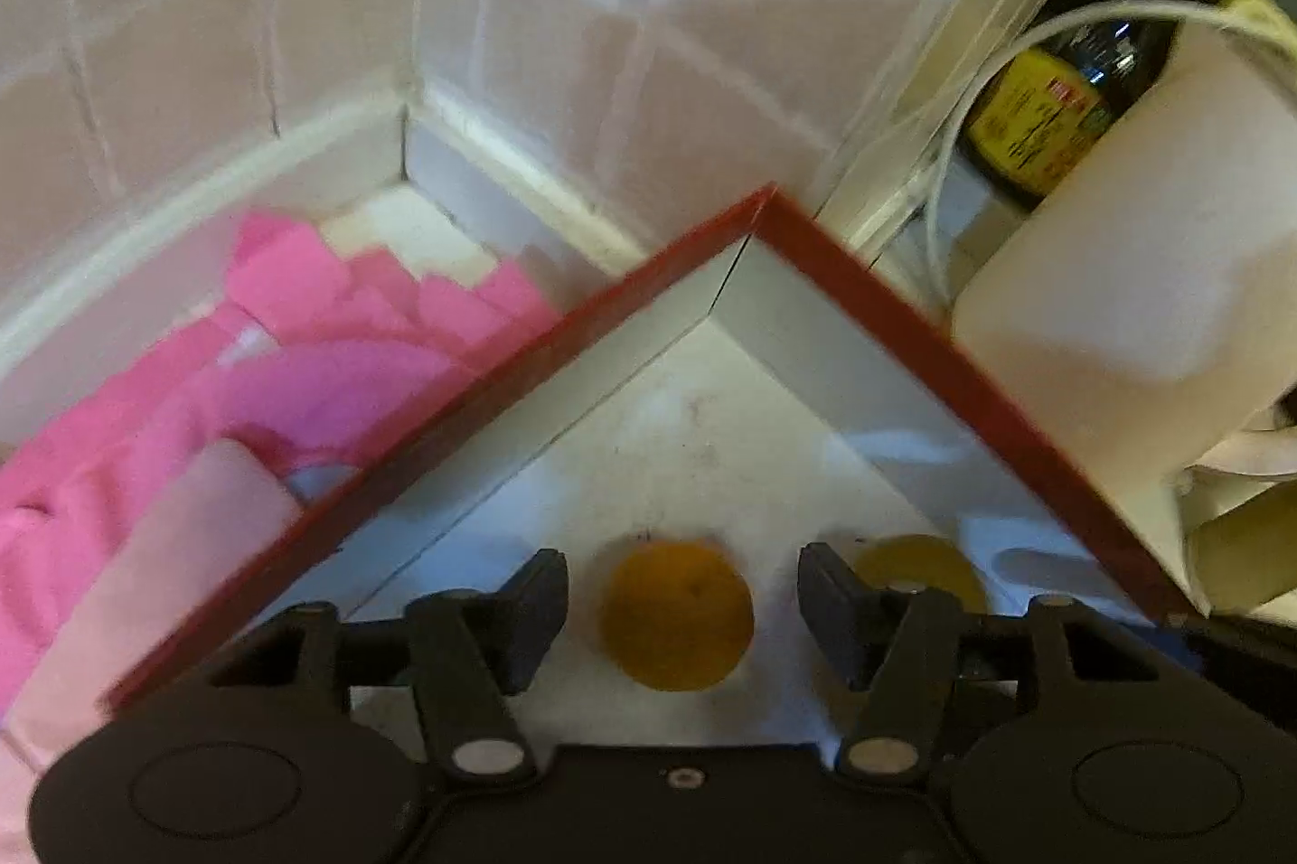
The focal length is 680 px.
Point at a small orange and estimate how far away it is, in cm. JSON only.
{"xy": [676, 615], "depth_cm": 16.3}
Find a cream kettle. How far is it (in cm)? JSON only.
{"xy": [1198, 272], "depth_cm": 20.7}
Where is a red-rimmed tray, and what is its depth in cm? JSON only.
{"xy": [916, 345], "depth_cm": 19.4}
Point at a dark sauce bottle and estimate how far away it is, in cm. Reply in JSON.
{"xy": [1080, 83], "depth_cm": 30.9}
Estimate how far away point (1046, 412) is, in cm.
28.5
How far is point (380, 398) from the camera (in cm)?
19.6
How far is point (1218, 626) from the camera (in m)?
0.148
